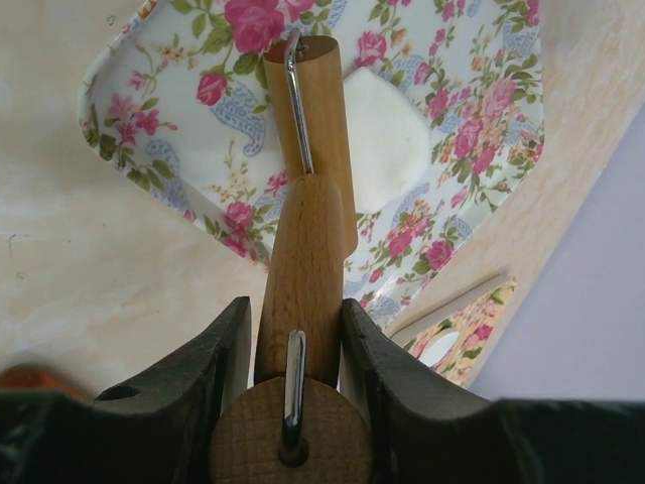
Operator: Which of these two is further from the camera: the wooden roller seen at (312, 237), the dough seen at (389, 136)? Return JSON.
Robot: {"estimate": "dough"}
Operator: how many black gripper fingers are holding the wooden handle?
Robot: two of them
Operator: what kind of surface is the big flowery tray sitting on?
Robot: it's on a pale, light wood-looking surface.
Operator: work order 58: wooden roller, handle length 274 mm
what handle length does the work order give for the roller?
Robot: the work order lists it as 274 mm.
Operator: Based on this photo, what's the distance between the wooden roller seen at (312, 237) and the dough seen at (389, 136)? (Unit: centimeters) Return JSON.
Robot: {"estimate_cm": 12.1}
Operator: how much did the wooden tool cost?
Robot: can't tell from the photo
